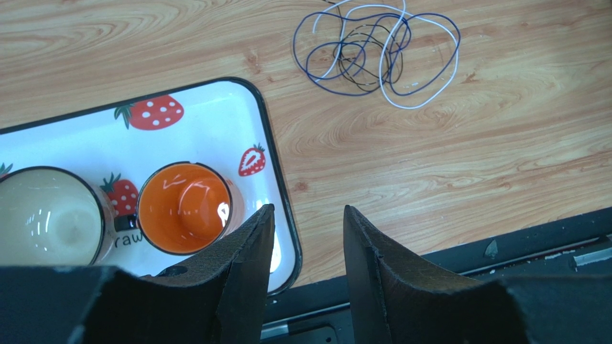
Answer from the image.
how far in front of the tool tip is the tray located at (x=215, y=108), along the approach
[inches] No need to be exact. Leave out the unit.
9
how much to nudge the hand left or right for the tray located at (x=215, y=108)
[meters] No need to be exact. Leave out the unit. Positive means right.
-0.12
